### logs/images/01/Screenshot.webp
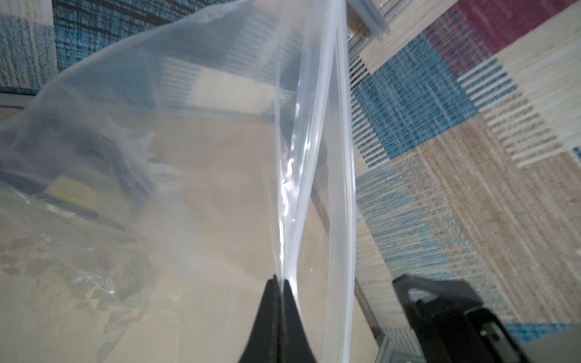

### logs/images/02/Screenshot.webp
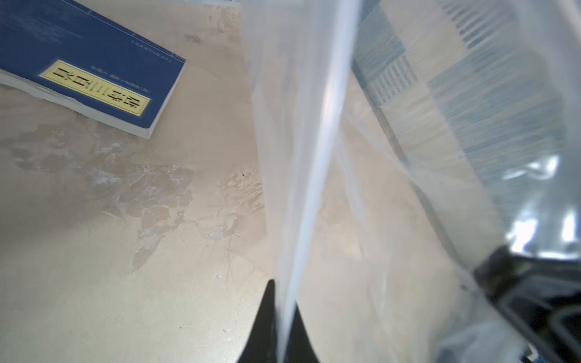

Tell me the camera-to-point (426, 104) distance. 47.1 centimeters
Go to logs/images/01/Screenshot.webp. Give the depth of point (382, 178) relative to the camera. 56.5 centimeters
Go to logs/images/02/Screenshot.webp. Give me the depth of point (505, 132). 38.5 centimeters
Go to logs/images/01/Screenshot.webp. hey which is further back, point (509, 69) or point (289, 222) point (509, 69)
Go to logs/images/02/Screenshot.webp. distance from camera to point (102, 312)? 19.2 centimeters
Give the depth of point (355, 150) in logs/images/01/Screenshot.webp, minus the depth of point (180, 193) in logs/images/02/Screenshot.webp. 35.4 centimeters
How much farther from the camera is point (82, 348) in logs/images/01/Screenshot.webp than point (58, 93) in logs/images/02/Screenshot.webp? 3.2 centimeters
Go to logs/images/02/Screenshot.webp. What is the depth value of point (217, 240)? 25.7 centimeters
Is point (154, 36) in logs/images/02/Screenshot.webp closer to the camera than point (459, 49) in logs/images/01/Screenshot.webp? yes
